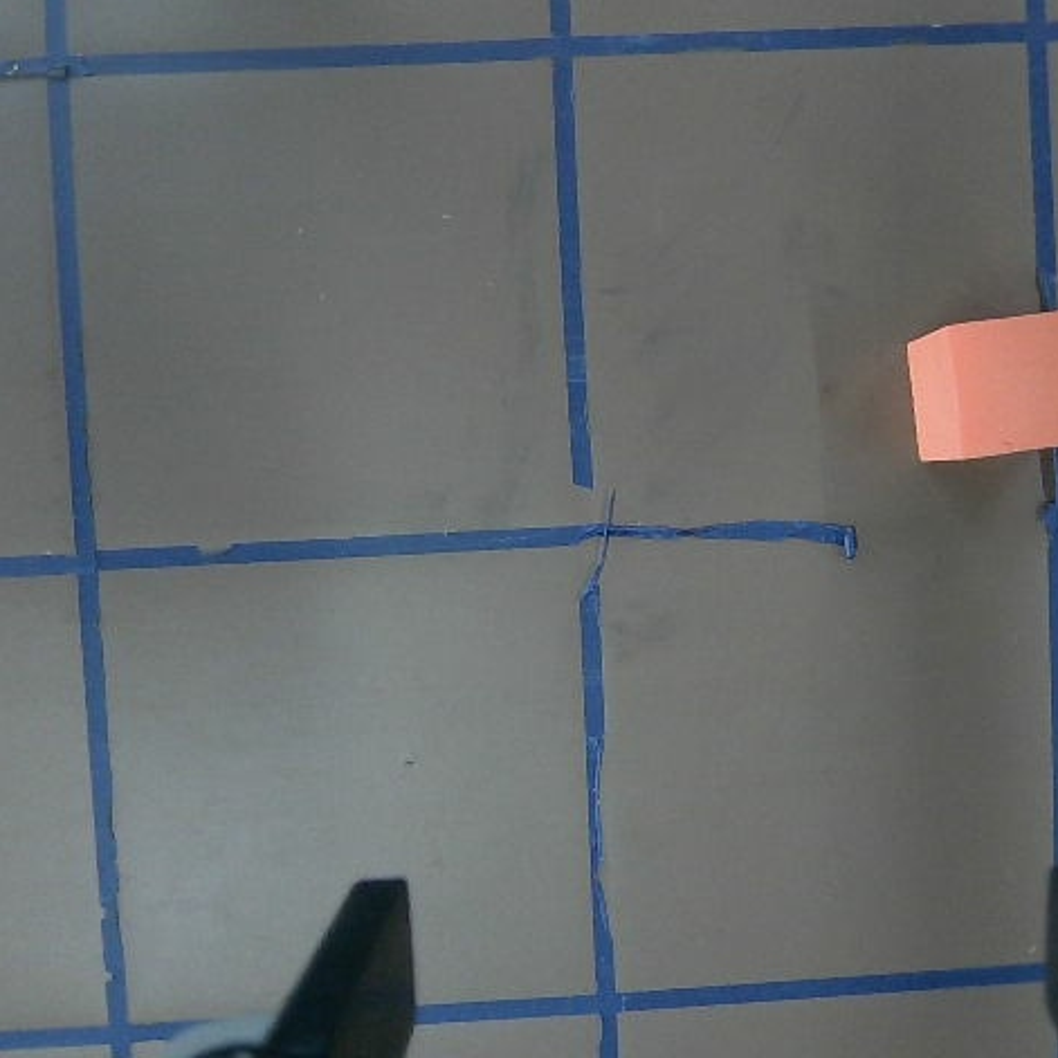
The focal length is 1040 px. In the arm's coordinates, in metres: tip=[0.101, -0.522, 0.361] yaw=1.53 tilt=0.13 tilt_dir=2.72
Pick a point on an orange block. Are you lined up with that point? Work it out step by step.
Orange block: pixel (996, 385)
Spot straight below the gripper: (641, 655)
Offset right in the image: about 0.157 m
Offset up in the image: about 0.122 m
Image right, in the arm's axes = (cos(yaw), sin(yaw)) = (cos(1.53), sin(1.53)) = (0.041, 0.999)
Image up, in the arm's axes = (-sin(yaw), cos(yaw)) = (-0.999, 0.041)
Move = offset right * image right + offset up * image up = 0.157 * (0.041, 0.999) + 0.122 * (-0.999, 0.041) = (-0.115, 0.162) m
Goal = tip + move = (0.101, -0.522) + (-0.115, 0.162) = (-0.014, -0.360) m
Length of the move = sqrt((-0.115)^2 + 0.162^2) = 0.199 m
Lined up (within 0.02 m)? 0.199 >= 0.02, so no
